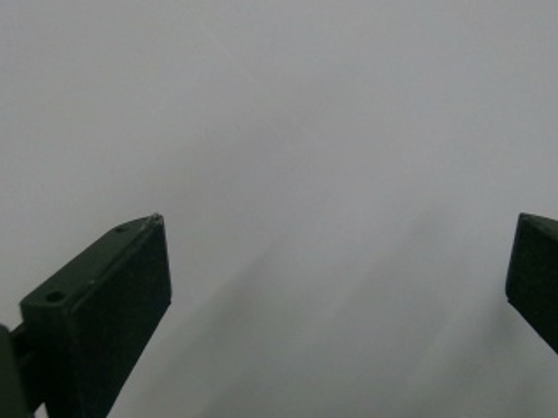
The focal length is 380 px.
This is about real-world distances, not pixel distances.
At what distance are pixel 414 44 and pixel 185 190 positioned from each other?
11.8 cm

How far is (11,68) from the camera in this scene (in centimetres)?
19.6

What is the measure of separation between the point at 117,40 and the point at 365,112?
13.3cm

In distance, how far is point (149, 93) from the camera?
0.17 metres

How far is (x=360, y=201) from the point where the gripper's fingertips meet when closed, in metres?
0.03

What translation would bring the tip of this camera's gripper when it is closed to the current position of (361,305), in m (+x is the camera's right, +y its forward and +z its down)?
(0.011, 0.004, 0.023)

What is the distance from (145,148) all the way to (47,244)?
5.1 cm

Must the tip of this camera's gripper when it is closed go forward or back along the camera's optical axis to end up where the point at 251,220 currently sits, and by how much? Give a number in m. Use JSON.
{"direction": "forward", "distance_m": 0.024}

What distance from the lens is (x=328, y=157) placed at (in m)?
0.14

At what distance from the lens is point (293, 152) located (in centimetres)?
14.8

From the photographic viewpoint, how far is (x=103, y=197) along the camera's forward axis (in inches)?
5.95

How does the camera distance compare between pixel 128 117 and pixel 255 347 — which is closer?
pixel 255 347

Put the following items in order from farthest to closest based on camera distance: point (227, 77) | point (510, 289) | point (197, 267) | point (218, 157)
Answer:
1. point (227, 77)
2. point (218, 157)
3. point (197, 267)
4. point (510, 289)

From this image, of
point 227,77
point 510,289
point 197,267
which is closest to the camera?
point 510,289

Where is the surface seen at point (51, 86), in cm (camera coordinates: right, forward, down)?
(-10.9, 18.6, -5.9)

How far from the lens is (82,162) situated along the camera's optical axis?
0.528 feet

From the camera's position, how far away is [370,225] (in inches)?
5.08

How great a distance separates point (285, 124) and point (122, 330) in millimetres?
106

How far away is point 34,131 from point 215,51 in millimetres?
89

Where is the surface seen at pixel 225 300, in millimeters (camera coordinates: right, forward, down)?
(-17, 125, 30)

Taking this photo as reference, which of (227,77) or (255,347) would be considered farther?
(227,77)

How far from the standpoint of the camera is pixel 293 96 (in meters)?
0.16

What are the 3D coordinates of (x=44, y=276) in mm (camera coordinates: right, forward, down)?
(-84, 139, 24)

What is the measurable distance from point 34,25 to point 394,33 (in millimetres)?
192

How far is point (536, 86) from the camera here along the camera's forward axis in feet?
0.48

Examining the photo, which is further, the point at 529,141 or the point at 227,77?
the point at 227,77

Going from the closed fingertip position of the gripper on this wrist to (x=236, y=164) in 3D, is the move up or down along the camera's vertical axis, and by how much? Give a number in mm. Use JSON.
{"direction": "up", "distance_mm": 25}
